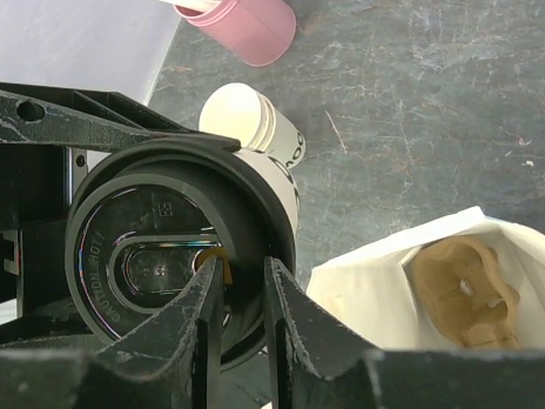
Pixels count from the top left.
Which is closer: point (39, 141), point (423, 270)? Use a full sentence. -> Of point (39, 141) and point (423, 270), the camera is closer to point (39, 141).
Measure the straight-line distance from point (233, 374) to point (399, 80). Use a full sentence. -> Measured point to point, point (233, 374) and point (399, 80) are 0.457 meters apart.
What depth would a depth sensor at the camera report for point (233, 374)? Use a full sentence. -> The camera is separated from point (233, 374) by 0.648 meters.
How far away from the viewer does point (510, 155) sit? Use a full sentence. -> Point (510, 155) has a depth from the camera of 0.515 meters.
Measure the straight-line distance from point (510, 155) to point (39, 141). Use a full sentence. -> Going straight from point (510, 155) to point (39, 141) covers 0.494 meters.
